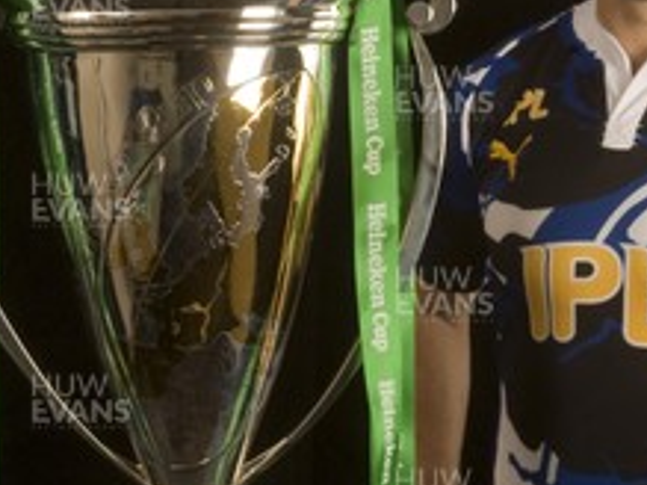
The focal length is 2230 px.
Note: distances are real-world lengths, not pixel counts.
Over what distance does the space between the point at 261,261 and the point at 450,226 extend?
756mm

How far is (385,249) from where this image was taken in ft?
4.87

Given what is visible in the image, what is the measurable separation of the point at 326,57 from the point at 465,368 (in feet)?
2.97

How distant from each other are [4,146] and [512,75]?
26.6 inches

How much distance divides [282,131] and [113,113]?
4.3 inches

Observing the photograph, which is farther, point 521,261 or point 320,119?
point 521,261

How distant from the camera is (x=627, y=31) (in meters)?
2.13

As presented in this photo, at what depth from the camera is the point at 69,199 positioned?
58.7 inches

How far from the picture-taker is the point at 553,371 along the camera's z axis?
2.08 metres

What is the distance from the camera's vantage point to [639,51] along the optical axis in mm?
2115

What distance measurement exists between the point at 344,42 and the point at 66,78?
0.62 feet

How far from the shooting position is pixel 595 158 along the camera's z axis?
6.78ft

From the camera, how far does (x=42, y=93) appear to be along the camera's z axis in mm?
1500

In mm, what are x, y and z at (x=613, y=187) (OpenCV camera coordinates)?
(268, -51, 2049)

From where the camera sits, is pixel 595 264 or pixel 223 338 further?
pixel 595 264

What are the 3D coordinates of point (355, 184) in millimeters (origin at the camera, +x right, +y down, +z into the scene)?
(22, -38, 1490)

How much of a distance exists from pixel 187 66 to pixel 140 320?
18cm

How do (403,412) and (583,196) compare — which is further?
(583,196)

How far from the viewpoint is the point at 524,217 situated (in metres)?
2.09

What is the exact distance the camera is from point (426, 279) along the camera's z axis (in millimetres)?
2283

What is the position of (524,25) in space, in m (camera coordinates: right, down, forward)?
(0.22, -0.24, 2.43)
